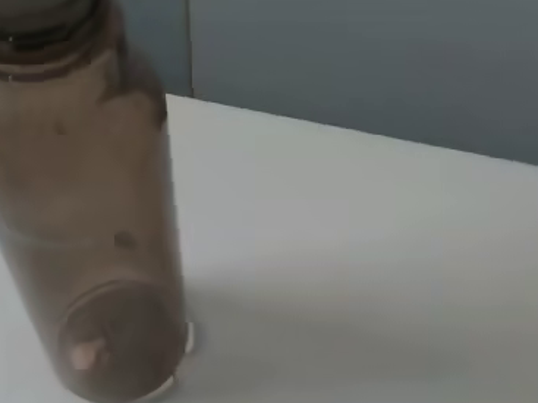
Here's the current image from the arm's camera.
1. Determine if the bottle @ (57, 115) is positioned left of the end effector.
Yep.
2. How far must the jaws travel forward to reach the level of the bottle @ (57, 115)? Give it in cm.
14.1
